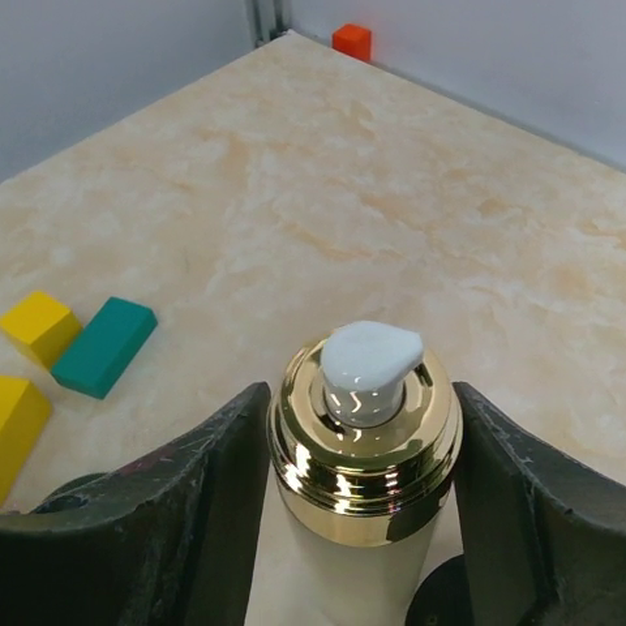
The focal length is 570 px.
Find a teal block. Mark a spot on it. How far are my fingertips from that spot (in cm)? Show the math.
Where the fingertips would meet: pixel (360, 394), depth ≈ 14.9 cm
Teal block: pixel (89, 368), depth ≈ 26.4 cm
Forward = object depth - fingertip depth = 26.4 - 14.9 = 11.5 cm
Right of the fingertips ≈ -13.1 cm
Down from the fingertips ≈ 0.4 cm
Total distance = √(forward² + right² + down²) = √(11.5² + (-13.1)² + 0.4²) = 17.4 cm
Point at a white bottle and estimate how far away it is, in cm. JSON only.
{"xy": [365, 407], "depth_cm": 10.6}
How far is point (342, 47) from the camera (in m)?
0.489
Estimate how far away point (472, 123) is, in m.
0.418
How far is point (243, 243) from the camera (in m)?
0.334
